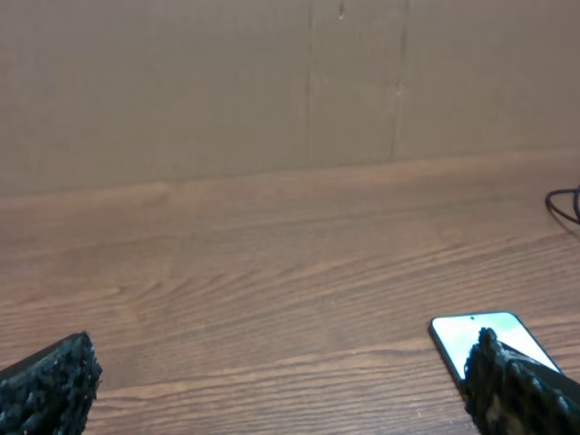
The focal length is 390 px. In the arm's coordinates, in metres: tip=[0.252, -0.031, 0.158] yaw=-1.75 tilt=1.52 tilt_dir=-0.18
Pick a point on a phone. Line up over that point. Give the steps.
Phone: at (453, 330)
Going straight down, the gripper lands: below the picture
Error right in the picture ≈ 0.132 m
Error up in the picture ≈ 0.166 m
Picture right, in the arm's axes = (cos(yaw), sin(yaw)) = (cos(-1.75), sin(-1.75)) = (-0.178, -0.984)
Picture up, in the arm's axes = (-sin(yaw), cos(yaw)) = (0.984, -0.178)
Move = error right · picture right + error up · picture up = 0.132 · (-0.178, -0.984) + 0.166 · (0.984, -0.178) = (0.140, -0.159) m
Target = tip + move = (0.252, -0.031) + (0.140, -0.159) = (0.392, -0.190) m
Distance to move = √(0.140² + (-0.159)²) = 0.212 m
Lined up before the move (within 0.02 m)? 0.212 ≥ 0.02, so no
